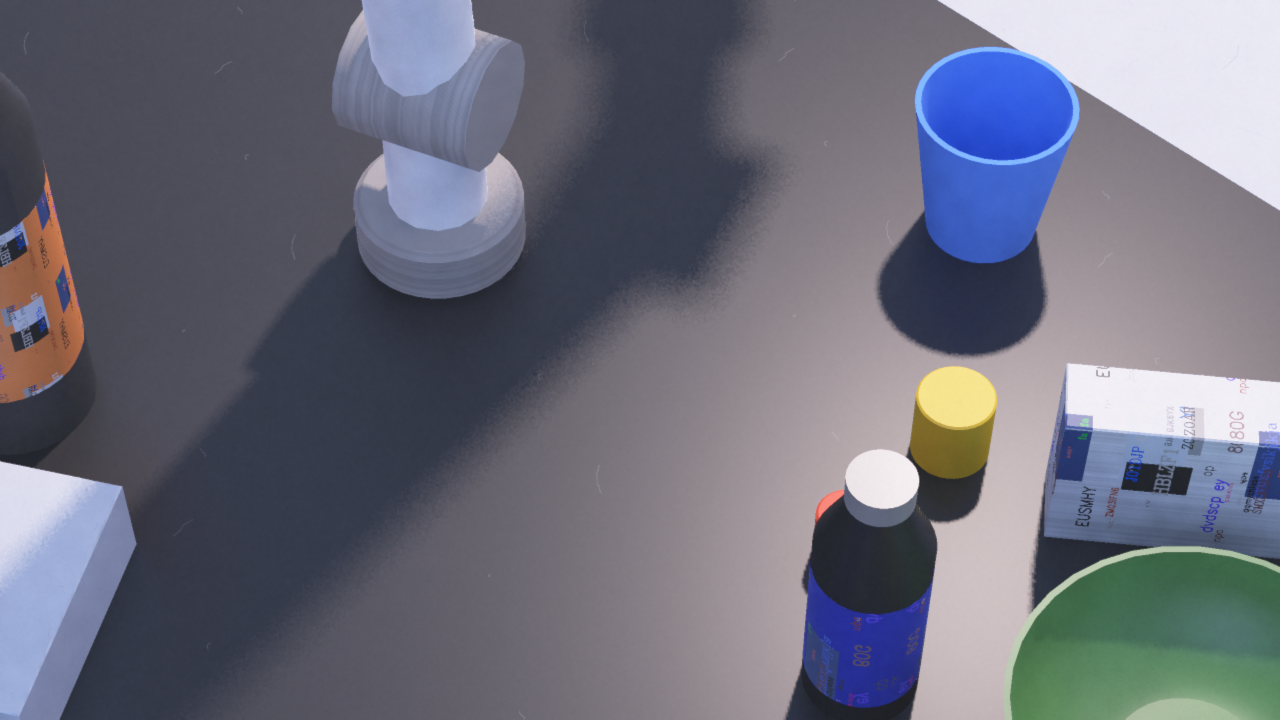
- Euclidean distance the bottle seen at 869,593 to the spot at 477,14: 0.50 meters.
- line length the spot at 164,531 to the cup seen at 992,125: 0.46 meters.
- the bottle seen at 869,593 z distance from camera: 1.15 meters.
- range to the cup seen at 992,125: 1.41 meters.
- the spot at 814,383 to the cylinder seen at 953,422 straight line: 0.09 meters.
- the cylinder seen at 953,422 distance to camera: 1.29 meters.
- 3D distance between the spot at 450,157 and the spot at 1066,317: 0.32 meters.
